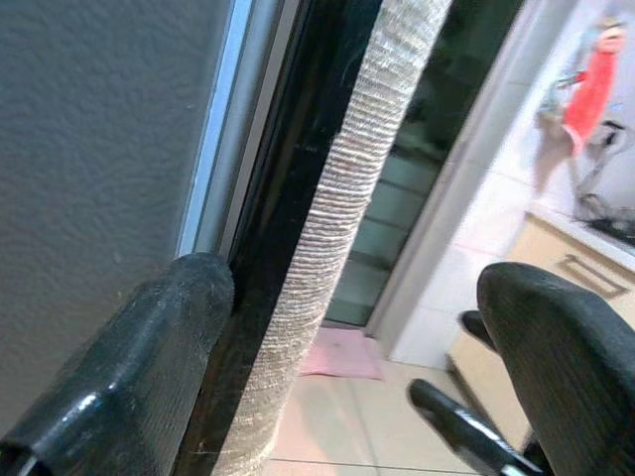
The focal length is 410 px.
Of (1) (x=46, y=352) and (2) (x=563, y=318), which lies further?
(1) (x=46, y=352)

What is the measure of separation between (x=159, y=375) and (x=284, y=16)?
0.236ft

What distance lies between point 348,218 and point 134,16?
0.061 metres

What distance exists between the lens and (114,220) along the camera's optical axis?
0.296ft

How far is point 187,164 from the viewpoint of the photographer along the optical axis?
88 mm

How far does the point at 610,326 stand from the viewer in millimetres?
64

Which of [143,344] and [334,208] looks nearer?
[143,344]

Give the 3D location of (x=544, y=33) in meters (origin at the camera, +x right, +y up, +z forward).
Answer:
(0.579, 0.543, 1.039)

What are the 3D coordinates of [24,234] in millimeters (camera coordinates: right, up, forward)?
(-67, 2, 91)

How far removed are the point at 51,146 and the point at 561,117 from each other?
4.037 ft

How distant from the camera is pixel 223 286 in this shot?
3.61 inches

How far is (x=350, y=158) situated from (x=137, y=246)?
0.052 m

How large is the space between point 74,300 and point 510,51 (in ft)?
4.236

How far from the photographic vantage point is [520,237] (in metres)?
1.243

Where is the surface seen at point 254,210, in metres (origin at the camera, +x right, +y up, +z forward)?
(-0.015, 0.007, 0.094)

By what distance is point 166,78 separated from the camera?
82 mm

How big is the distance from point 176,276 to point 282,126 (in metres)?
0.038

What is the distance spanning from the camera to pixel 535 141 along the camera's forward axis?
1.147m

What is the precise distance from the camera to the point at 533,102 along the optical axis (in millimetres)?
1097

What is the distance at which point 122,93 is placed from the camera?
8.2 cm
